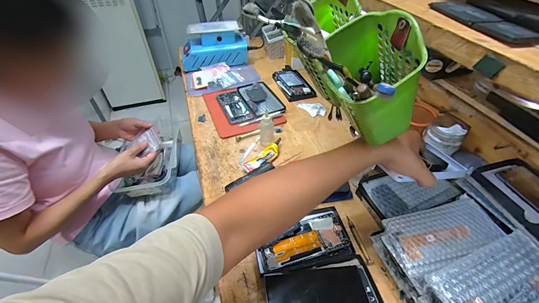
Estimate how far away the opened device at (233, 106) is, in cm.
80.3
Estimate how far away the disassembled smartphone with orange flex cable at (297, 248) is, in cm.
48.6
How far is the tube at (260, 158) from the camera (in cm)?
64.7
